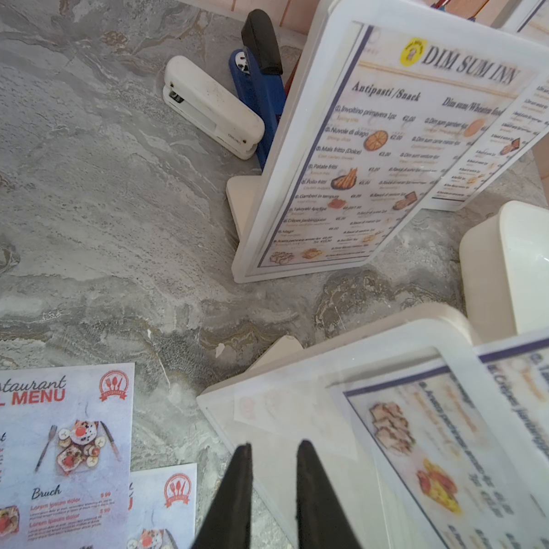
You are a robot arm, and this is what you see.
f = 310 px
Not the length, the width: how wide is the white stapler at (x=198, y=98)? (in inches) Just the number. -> 1.7
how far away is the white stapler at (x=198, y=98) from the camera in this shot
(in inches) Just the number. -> 11.4
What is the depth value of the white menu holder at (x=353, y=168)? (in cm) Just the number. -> 20.6
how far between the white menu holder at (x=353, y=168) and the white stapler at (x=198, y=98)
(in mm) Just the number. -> 177
